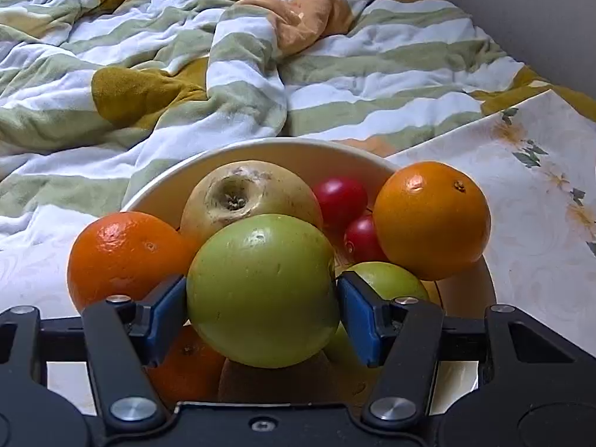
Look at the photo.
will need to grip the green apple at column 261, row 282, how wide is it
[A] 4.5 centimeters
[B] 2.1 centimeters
[A]

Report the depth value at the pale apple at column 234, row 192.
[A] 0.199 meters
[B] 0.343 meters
[A]

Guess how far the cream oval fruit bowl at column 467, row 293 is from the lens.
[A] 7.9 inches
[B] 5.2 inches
[A]

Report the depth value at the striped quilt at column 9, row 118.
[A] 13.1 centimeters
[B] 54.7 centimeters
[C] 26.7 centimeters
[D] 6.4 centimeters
[B]

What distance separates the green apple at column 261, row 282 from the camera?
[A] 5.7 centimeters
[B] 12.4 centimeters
[B]

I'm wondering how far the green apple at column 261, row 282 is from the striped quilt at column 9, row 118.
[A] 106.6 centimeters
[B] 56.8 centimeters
[B]

